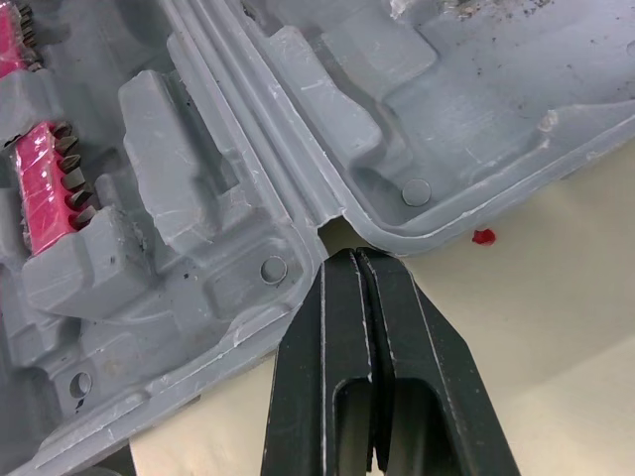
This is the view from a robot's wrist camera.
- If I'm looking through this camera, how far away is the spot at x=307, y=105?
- roughly 4.2in
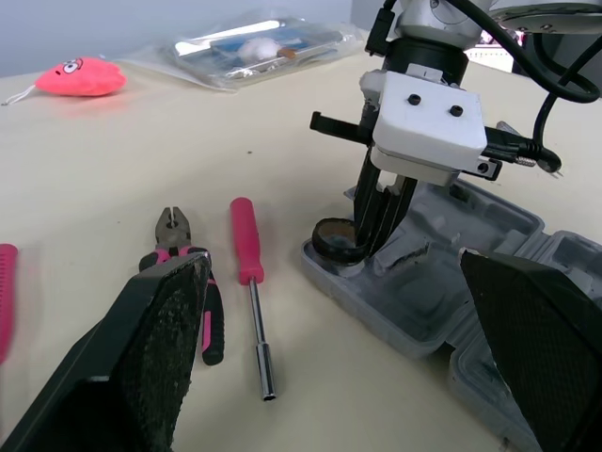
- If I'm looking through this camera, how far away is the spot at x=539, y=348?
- roughly 2.8in
